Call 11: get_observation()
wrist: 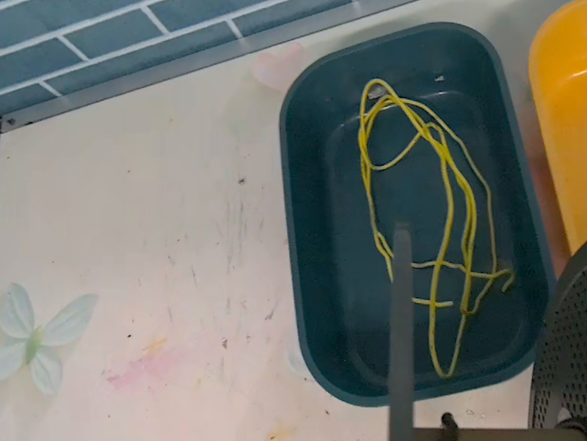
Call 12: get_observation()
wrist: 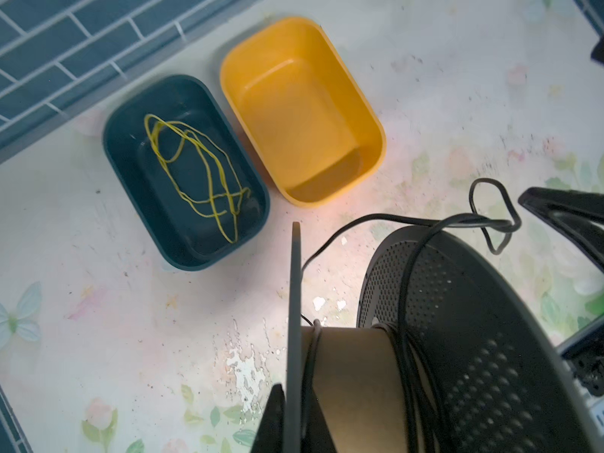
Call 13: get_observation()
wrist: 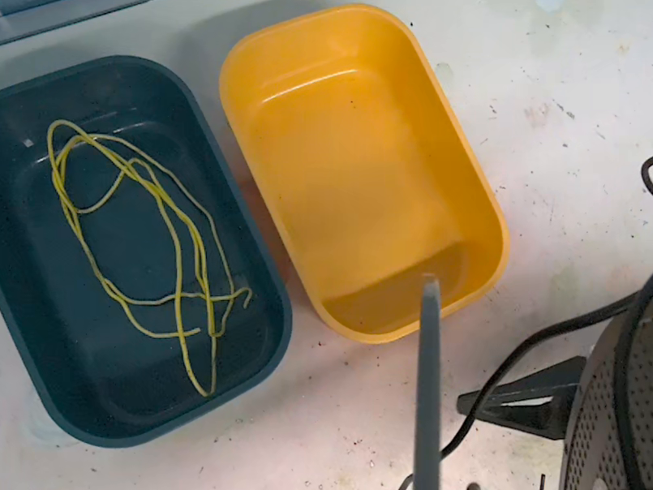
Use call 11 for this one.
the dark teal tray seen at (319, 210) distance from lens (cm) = 40.1
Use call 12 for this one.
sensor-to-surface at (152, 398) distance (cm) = 36.1
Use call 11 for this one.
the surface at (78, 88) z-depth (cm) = 62.5
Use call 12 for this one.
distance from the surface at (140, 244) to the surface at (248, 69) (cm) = 30.7
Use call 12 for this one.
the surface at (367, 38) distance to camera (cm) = 45.8
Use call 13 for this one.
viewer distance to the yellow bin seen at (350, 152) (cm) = 49.9
